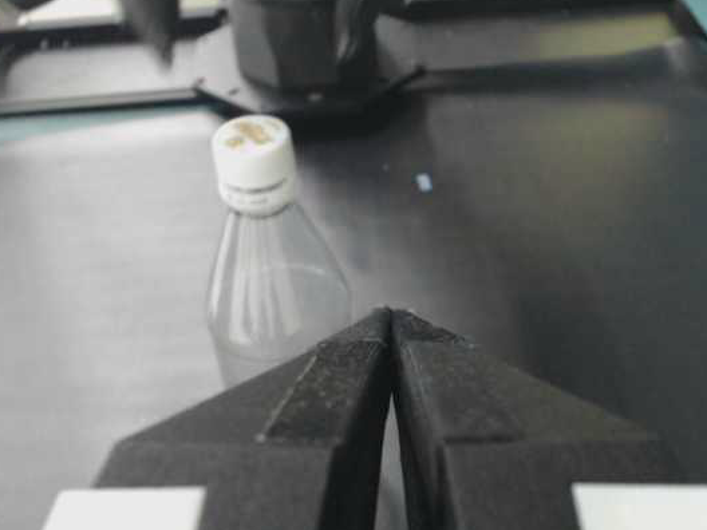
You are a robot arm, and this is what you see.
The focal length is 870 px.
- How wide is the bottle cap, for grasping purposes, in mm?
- 32 mm
